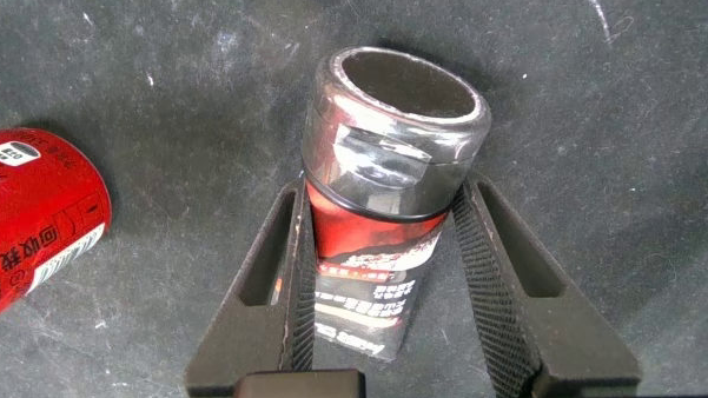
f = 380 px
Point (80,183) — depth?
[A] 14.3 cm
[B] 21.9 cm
A

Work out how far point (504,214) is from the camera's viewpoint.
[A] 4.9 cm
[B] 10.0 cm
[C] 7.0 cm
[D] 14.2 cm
B

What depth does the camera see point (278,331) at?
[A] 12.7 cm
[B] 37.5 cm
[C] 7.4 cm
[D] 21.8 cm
C

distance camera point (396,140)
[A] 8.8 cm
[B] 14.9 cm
A

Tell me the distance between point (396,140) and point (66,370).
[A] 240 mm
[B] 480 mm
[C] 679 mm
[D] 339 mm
A

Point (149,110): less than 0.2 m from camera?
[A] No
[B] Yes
B

